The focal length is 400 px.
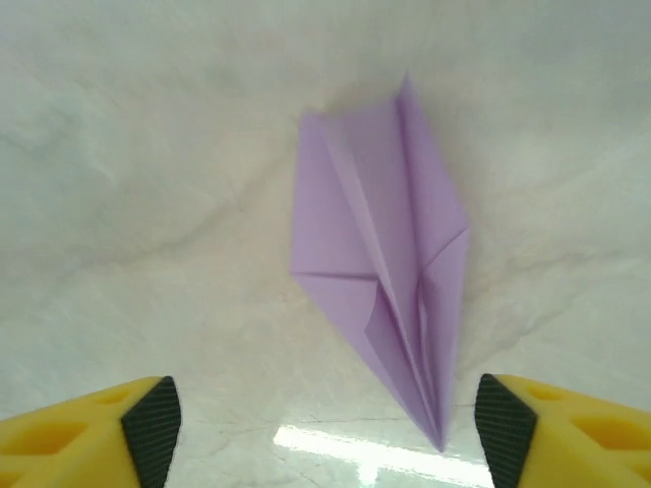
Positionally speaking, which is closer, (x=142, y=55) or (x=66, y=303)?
(x=142, y=55)

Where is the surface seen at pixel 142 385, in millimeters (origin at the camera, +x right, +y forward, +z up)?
(-38, 84, -30)

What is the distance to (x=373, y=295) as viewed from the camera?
0.242m

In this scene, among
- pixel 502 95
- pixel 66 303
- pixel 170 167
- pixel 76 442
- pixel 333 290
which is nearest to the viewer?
pixel 76 442

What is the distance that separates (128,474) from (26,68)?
1.271ft

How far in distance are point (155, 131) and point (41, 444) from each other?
261mm

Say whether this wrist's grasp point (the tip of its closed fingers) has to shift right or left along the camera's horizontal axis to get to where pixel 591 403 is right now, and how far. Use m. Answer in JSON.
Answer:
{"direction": "right", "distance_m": 0.048}

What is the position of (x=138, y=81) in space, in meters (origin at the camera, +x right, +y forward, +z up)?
(-0.135, 0.295, 0.122)

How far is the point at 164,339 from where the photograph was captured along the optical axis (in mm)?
297

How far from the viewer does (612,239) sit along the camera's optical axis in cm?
20.0

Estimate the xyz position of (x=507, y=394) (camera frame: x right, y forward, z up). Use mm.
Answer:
(37, 78, -29)

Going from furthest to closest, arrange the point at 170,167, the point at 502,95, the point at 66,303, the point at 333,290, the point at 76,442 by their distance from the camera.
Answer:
the point at 66,303
the point at 170,167
the point at 333,290
the point at 502,95
the point at 76,442

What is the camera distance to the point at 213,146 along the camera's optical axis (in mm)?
276

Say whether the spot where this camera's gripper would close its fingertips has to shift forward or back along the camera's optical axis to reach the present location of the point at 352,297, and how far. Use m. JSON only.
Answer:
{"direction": "forward", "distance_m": 0.154}

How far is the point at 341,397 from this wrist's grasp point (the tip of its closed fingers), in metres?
0.170

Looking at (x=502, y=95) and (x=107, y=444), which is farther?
(x=502, y=95)

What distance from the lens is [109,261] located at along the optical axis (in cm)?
31.2

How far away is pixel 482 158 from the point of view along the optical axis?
0.219m

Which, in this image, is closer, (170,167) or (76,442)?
(76,442)

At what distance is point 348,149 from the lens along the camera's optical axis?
0.799 feet

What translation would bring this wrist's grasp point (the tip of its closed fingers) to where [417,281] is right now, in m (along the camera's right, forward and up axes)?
(0.055, 0.140, 0.014)

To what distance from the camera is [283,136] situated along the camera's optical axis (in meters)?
0.258

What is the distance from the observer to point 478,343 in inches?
8.78

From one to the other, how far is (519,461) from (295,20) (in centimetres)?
26.1

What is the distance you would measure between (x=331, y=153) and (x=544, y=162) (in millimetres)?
119

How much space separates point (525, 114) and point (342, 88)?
104mm

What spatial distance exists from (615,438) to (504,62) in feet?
0.660
